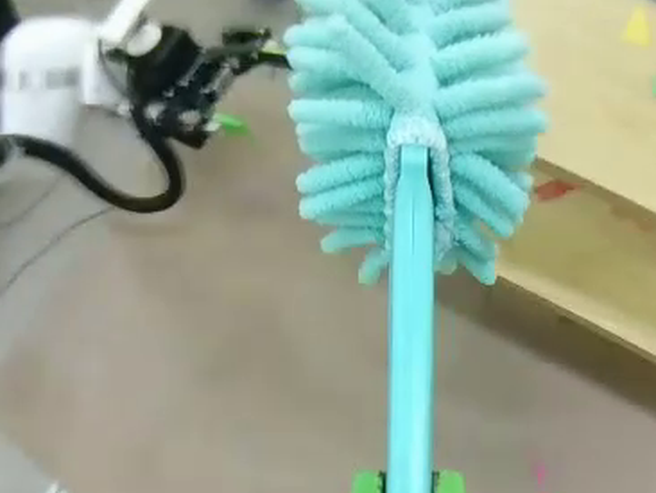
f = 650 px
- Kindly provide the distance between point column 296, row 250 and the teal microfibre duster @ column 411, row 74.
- ~63.6 centimeters
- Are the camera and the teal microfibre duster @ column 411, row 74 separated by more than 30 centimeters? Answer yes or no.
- No
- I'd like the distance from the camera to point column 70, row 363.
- ~75.1 centimeters
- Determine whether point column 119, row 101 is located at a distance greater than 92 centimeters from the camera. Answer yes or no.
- No
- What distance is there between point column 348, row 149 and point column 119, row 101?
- ~58.0 centimeters
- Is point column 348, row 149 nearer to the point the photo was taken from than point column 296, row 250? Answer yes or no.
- Yes
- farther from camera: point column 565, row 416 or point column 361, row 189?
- Point column 565, row 416
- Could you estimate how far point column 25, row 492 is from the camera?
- ~155.3 centimeters
